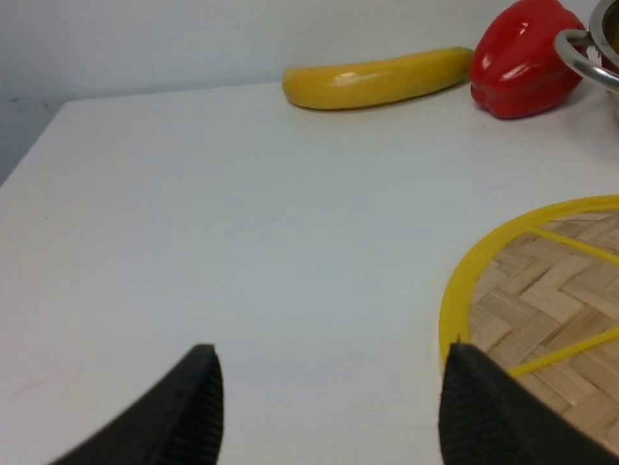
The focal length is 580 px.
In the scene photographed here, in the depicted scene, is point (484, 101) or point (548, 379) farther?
point (484, 101)

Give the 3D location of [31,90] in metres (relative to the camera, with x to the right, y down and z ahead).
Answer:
(-0.273, -0.140, 0.582)

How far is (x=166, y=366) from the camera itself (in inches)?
11.82

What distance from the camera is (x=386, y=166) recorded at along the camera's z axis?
16.61 inches

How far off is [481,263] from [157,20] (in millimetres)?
374

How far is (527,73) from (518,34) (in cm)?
3.2

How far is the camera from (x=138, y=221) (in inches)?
15.95

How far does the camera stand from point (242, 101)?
535mm

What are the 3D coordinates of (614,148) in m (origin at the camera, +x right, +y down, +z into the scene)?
(0.210, -0.057, 0.399)

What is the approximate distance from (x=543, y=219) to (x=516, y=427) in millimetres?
282

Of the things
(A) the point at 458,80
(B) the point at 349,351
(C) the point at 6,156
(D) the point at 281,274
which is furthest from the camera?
(C) the point at 6,156

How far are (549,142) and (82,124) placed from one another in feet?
1.297

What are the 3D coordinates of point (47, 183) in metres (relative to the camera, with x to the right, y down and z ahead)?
(-0.203, -0.038, 0.458)

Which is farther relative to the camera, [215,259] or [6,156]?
[6,156]

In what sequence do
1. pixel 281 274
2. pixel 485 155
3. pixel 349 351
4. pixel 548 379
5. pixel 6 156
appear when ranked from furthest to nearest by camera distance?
pixel 6 156, pixel 485 155, pixel 281 274, pixel 349 351, pixel 548 379

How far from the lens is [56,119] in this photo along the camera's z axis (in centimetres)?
54.6

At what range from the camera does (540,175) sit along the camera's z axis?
0.388m

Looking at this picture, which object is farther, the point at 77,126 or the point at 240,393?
the point at 77,126

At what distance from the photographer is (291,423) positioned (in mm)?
264

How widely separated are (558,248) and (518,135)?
142 millimetres

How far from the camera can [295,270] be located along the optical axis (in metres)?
0.346

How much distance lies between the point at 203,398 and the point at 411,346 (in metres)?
0.202

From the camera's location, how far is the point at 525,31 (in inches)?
16.53
